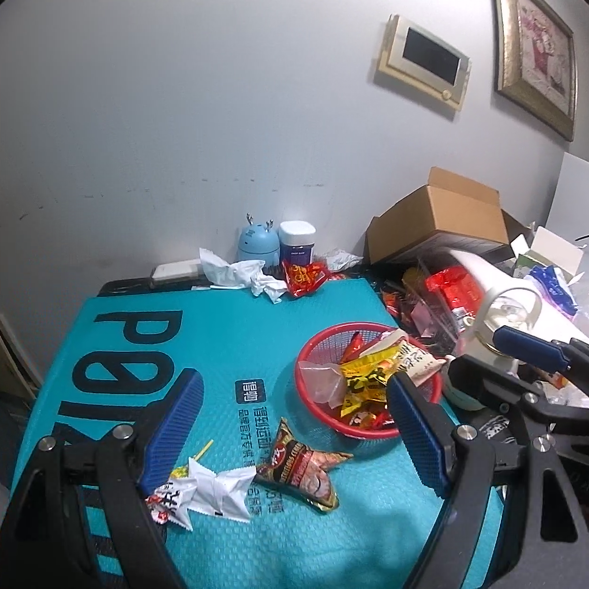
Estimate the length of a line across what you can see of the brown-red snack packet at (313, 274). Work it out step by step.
Physical size ~ 8.2 cm
Edge pixels: (285, 280), (329, 271)
Size in the image = sqrt((329 - 285)**2 + (280 - 271)**2) = 45 px
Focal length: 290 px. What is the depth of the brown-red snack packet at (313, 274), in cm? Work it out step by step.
Depth = focal length * physical size / size in the image = 290 * 8.2 / 45 = 52.8 cm
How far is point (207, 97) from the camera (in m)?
0.415
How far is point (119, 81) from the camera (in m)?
0.345
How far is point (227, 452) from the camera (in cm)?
28.5
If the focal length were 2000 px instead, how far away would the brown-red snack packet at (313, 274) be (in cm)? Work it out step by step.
Depth = focal length * physical size / size in the image = 2000 * 8.2 / 45 = 364.4 cm
